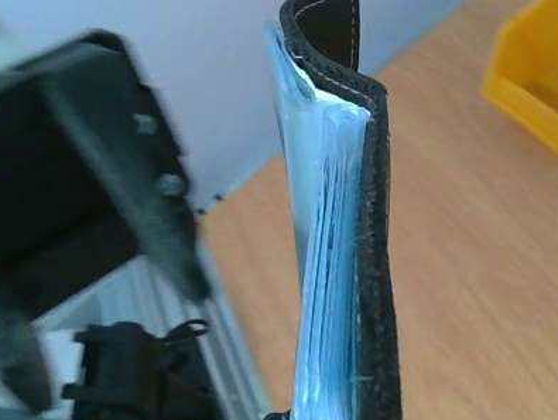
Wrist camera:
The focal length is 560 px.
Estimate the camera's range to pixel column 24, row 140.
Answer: I'd estimate 16.4cm.
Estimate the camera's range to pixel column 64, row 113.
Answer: I'd estimate 15.2cm.
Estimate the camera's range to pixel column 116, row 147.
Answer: I'd estimate 14.5cm.
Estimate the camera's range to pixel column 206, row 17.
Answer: I'd estimate 64.8cm.
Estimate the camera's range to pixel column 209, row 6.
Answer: I'd estimate 64.1cm.
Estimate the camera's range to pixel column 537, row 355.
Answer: I'd estimate 40.8cm.
